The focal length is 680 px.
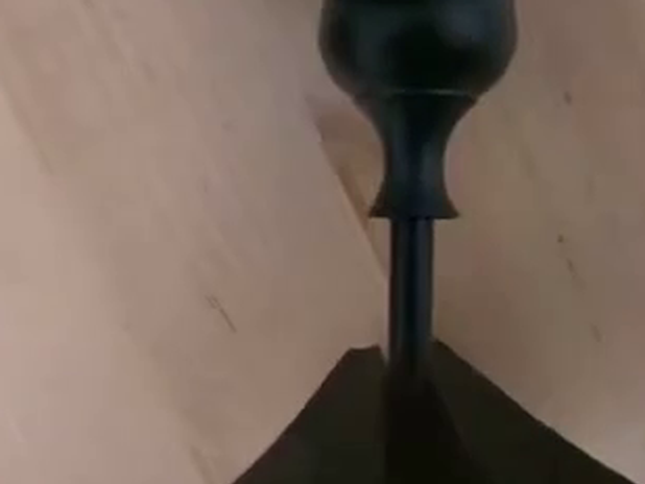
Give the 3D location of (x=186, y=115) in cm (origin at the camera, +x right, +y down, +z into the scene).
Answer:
(-2.1, -1.9, 10.4)

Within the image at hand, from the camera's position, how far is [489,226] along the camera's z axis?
0.319ft

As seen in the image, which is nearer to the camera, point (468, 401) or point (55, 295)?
point (468, 401)

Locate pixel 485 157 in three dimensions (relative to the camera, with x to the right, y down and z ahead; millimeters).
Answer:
(23, -12, 96)

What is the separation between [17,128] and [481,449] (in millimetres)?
88

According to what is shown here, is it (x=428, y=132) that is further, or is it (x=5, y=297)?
(x=5, y=297)

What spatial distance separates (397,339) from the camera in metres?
0.09

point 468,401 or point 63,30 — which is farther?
point 63,30

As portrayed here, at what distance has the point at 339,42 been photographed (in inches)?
3.48

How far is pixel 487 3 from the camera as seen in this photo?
84 millimetres

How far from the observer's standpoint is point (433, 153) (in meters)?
0.09

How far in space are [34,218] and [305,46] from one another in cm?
5.3

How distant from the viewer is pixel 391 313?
3.67 inches

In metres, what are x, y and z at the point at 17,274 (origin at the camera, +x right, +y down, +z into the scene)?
(-0.051, 0.005, 0.113)

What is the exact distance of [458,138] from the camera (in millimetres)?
97

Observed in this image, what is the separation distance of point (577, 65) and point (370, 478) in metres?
0.06

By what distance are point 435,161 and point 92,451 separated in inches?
2.98

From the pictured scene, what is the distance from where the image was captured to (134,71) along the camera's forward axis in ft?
0.34

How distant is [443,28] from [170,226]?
0.05 metres

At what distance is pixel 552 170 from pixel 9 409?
0.10m

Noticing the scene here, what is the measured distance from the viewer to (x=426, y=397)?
8.6cm
